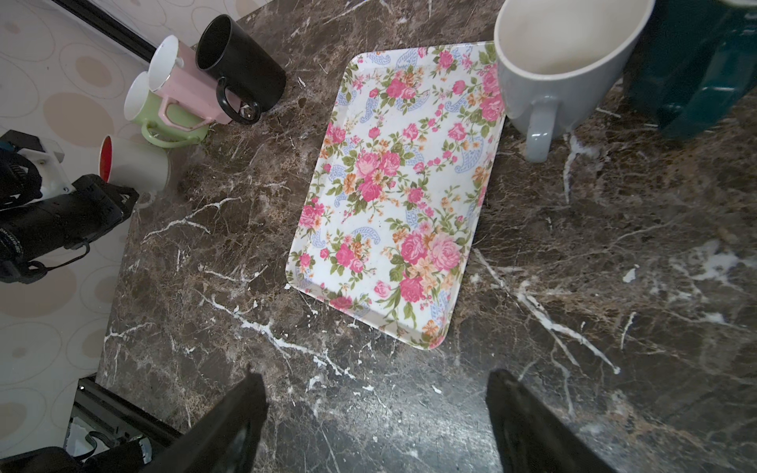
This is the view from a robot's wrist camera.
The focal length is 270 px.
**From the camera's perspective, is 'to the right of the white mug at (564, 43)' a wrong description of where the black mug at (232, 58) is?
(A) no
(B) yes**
B

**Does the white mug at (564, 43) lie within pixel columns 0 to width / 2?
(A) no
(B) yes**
A

